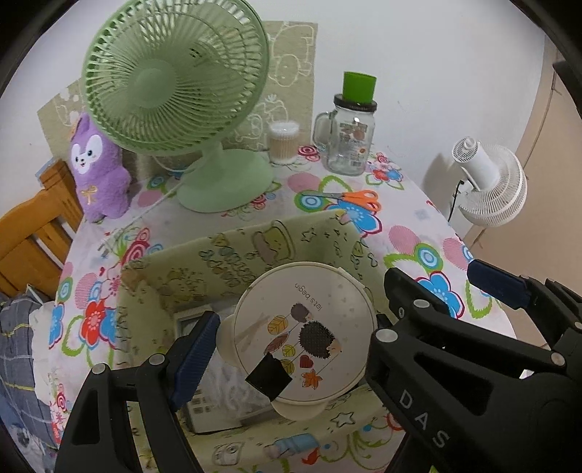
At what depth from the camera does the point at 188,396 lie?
6.7 cm

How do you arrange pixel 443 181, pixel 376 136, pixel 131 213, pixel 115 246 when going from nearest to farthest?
pixel 115 246 → pixel 131 213 → pixel 376 136 → pixel 443 181

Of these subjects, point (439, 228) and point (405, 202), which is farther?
point (405, 202)

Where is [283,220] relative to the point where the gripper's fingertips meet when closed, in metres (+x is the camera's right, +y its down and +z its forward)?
(-0.007, -0.061, 0.044)

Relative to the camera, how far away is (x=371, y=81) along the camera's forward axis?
0.248m

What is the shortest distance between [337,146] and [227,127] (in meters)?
0.199

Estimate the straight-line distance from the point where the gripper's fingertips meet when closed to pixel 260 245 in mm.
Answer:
70

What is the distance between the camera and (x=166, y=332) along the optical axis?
17.5 cm

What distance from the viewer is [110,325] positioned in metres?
0.205

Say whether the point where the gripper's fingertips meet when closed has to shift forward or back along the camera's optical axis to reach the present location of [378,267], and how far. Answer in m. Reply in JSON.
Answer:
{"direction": "forward", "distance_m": 0.021}

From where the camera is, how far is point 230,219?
310 millimetres

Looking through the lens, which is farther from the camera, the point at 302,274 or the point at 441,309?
the point at 302,274

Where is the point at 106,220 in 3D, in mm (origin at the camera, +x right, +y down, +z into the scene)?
(-367, -67, 319)

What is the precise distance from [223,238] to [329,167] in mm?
286

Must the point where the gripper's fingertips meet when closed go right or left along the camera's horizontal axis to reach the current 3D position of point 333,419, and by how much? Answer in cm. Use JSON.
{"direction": "right", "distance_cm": 2.2}

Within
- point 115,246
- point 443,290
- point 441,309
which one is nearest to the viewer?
point 441,309

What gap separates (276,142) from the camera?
0.364 m

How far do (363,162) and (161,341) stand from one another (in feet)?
1.276

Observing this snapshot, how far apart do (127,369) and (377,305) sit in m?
0.154

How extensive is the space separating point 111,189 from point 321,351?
413mm

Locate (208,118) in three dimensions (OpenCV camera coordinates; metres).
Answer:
(-0.087, -0.139, 0.185)

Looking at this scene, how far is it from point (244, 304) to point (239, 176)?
285mm

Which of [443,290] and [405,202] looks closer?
[443,290]

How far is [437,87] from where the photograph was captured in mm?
378

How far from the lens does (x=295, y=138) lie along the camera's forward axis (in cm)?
36.7

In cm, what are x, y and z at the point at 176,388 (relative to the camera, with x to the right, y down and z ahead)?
(-4.2, 4.8, 6.1)

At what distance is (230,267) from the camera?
0.187 metres
